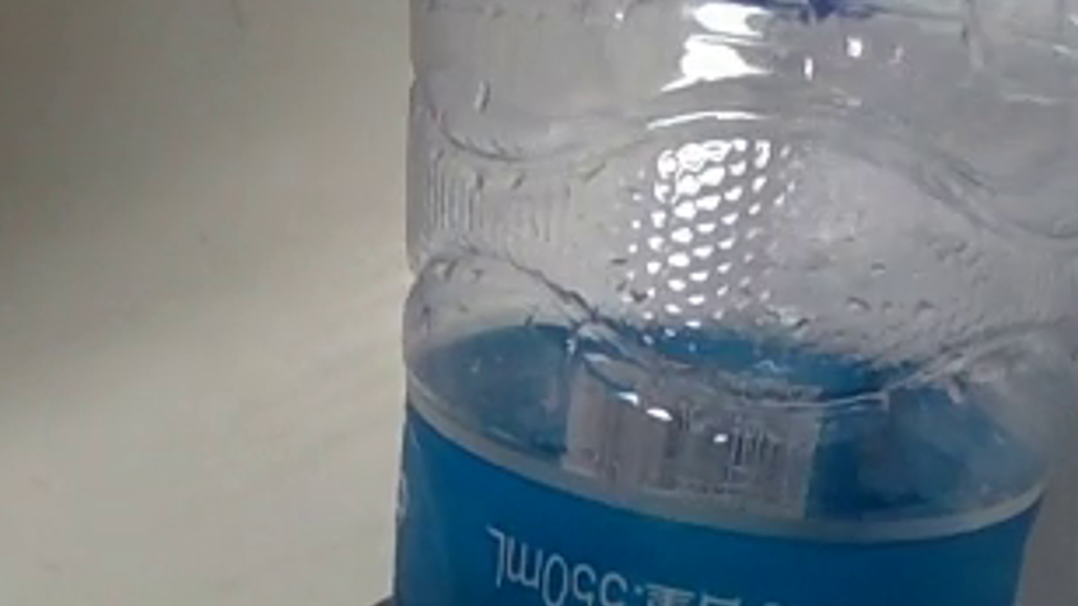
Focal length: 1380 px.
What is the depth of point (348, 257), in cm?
19.3
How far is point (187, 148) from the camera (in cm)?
19.5
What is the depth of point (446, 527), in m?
0.11
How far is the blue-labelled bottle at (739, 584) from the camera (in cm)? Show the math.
Actual size ≈ 5.4 cm
Edges: (396, 566), (1011, 600)
Apparent size = sqrt((1011 - 396)^2 + (600 - 566)^2) = 616 px
Distance from the camera = focal length * actual size / apparent size = 1380 * 5.4 / 616 = 12.1 cm
